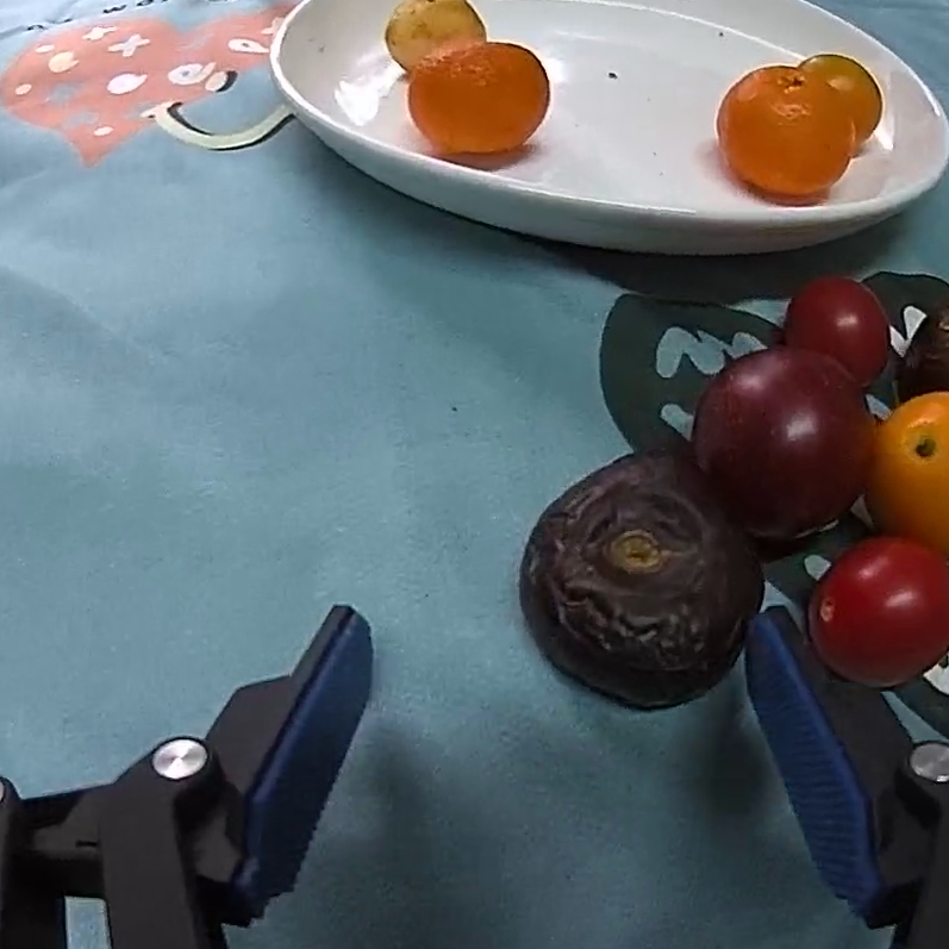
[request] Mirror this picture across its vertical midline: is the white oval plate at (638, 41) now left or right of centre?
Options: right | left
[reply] left
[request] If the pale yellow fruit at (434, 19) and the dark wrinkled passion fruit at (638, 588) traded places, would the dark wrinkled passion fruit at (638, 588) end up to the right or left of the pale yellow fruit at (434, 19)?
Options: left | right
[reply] left
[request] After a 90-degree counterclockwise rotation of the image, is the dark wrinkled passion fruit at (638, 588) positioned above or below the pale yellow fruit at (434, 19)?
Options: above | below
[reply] above
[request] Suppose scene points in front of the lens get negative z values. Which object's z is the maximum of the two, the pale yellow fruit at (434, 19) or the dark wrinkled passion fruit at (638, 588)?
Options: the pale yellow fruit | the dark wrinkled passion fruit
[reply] the dark wrinkled passion fruit
